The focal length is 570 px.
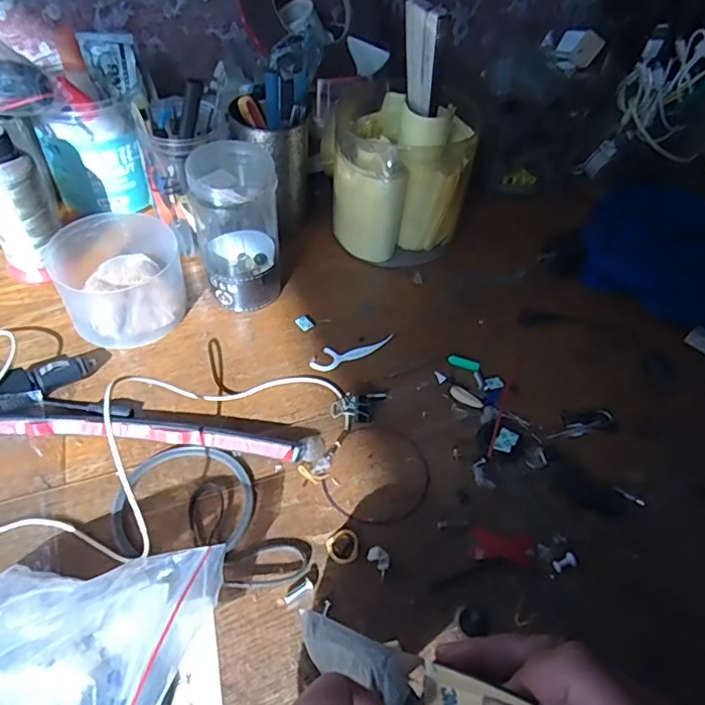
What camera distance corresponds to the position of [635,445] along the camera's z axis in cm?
41.1

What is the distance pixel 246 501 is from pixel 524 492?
18.5 centimetres

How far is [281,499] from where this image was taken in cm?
37.3

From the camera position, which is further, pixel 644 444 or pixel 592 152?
pixel 592 152

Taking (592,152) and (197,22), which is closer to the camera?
(197,22)

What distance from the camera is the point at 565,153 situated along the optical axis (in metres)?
0.592

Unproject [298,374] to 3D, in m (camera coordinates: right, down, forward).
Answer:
(-0.042, 0.017, 0.444)

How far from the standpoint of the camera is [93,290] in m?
0.435

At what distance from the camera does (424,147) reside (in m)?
0.474

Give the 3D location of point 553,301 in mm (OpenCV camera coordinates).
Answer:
(177, -45, 501)

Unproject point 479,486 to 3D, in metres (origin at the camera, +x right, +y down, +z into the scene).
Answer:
(0.085, 0.089, 0.377)

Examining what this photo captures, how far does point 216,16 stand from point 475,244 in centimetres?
34.0

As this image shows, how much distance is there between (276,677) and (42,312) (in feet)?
1.138

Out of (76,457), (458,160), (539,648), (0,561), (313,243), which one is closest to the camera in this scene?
(539,648)

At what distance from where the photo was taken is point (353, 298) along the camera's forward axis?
0.504m

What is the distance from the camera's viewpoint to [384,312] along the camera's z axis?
49.5 cm

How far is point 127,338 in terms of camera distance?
1.477ft

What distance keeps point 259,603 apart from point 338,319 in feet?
0.779

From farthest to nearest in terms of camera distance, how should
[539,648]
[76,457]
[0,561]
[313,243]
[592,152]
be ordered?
[592,152], [313,243], [76,457], [0,561], [539,648]

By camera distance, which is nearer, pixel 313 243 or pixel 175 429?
pixel 175 429

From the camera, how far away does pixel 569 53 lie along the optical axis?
0.667 meters

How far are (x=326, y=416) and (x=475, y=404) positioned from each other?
11.2 centimetres

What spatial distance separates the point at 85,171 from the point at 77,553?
1.109ft
